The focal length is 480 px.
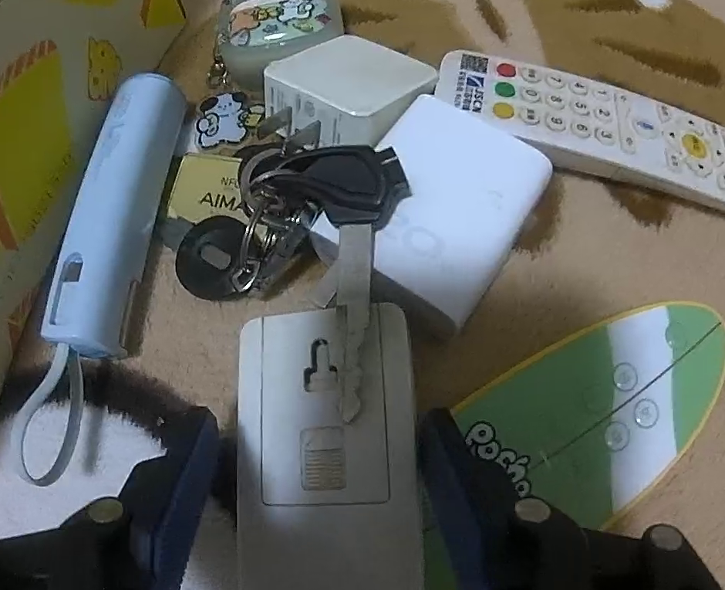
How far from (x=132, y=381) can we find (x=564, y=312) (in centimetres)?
14.1

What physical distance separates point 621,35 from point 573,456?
194 mm

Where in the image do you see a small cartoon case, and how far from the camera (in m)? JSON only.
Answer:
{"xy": [281, 16], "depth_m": 0.165}

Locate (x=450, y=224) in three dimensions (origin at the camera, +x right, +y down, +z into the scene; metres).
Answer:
(0.024, -0.019, 0.128)

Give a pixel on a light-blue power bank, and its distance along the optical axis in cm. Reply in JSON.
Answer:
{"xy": [112, 217], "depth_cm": 13.9}

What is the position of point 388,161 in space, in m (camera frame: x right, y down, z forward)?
(0.007, -0.036, 0.124)

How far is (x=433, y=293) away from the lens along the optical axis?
123 mm

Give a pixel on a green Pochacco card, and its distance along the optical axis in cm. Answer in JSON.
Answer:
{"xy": [598, 395], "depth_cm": 12.3}

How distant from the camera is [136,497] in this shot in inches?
2.97

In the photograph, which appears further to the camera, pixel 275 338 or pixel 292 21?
pixel 292 21

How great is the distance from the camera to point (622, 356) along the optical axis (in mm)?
126

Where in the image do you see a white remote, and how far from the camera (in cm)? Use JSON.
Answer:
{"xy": [613, 132], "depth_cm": 14.4}

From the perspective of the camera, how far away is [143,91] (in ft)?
0.51

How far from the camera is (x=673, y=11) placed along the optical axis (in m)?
0.19

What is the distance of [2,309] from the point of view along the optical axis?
137 millimetres

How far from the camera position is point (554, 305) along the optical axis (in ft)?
0.47

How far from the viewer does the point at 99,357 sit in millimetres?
139

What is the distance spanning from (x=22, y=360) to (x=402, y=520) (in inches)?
5.83

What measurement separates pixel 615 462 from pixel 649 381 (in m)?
0.03

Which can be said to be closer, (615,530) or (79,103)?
(615,530)
